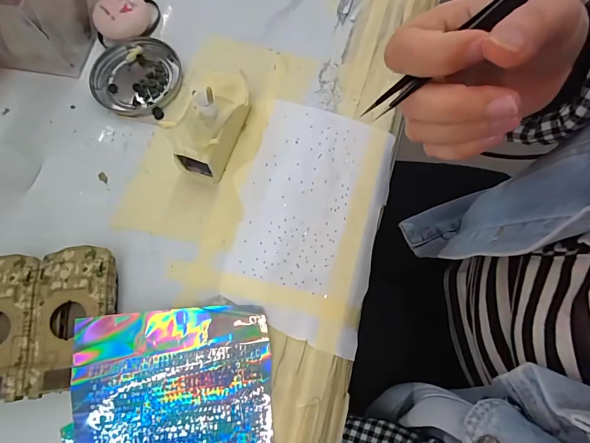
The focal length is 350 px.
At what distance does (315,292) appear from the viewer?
0.26 metres

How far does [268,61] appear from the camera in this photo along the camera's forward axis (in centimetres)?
32.7

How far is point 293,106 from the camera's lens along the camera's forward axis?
0.31 meters

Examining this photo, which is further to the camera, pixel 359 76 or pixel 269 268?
pixel 359 76

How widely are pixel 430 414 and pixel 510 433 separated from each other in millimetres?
90

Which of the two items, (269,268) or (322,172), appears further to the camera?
(322,172)

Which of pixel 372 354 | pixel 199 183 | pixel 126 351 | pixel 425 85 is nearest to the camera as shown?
pixel 425 85

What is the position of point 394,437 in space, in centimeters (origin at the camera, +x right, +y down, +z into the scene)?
(8.8, 19.1, 30.0)

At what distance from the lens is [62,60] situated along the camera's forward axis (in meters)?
0.33

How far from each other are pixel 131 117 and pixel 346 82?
0.19m

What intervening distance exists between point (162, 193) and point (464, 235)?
0.873ft

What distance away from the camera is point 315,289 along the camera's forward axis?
0.839 feet

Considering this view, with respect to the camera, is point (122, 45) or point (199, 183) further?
point (122, 45)

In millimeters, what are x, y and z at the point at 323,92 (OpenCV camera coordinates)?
(25, -113, 319)

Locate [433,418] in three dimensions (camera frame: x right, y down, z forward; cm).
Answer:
(10.1, 14.4, 25.0)

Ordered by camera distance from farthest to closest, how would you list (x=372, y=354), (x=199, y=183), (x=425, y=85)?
(x=372, y=354) → (x=199, y=183) → (x=425, y=85)

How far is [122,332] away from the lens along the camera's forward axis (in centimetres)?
23.0

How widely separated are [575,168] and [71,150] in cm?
37.8

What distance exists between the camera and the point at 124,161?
11.86 inches

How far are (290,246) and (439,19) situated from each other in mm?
166

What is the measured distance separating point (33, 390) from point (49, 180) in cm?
16.4

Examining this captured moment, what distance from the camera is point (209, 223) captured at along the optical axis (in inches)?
10.92

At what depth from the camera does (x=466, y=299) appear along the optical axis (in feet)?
1.13
